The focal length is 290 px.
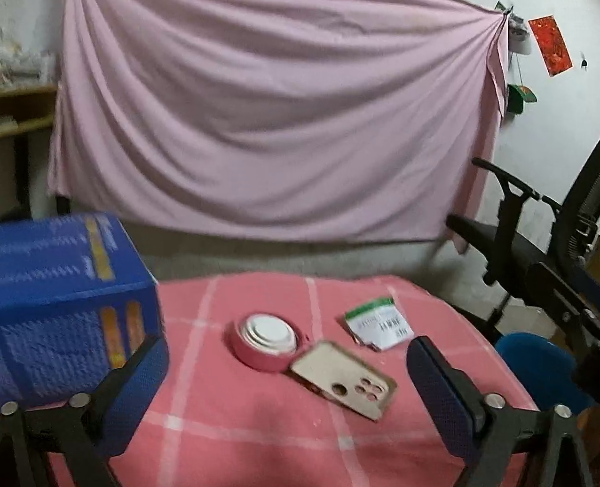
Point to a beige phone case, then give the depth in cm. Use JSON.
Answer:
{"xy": [342, 385], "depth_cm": 19.0}

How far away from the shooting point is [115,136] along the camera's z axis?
31.51 inches

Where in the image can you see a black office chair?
(566, 231)

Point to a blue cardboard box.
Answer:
(30,310)

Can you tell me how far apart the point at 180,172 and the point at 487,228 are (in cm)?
99.6

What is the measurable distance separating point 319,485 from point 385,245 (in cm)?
113.2

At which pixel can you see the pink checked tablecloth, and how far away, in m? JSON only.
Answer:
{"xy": [264, 446], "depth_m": 0.129}

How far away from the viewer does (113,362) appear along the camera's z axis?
5.06 inches

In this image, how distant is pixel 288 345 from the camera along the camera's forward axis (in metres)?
0.200

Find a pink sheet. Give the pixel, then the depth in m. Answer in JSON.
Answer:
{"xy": [274, 118], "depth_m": 0.886}

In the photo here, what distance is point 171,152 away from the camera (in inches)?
34.08

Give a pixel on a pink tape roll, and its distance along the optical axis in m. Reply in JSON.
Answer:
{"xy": [266, 342], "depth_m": 0.195}

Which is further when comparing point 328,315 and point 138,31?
point 138,31

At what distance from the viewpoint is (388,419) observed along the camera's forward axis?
0.165 m

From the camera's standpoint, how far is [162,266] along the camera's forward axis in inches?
43.50

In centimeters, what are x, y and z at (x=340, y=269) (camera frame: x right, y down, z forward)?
(17.1, 10.9, 121.3)

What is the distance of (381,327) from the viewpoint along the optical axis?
0.253m

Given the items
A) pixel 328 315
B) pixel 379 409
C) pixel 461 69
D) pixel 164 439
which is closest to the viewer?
pixel 164 439

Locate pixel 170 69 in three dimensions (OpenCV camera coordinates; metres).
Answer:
(-0.407, -0.571, 0.744)

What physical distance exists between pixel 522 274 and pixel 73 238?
0.858m

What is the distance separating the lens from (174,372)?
6.31 inches

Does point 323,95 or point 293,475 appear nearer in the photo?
point 293,475

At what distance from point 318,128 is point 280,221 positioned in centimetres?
35.5
